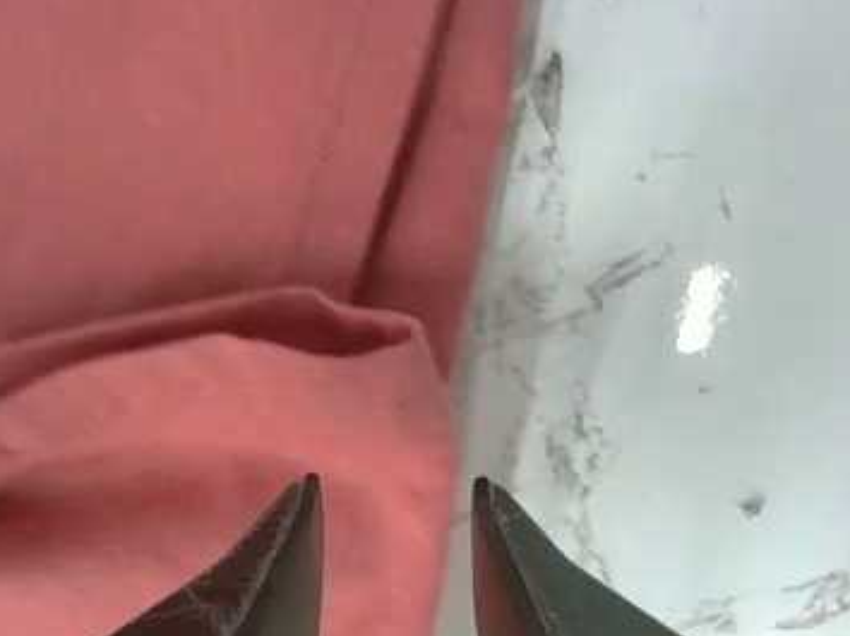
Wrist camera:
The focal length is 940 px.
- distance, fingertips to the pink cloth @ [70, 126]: 11.6 cm
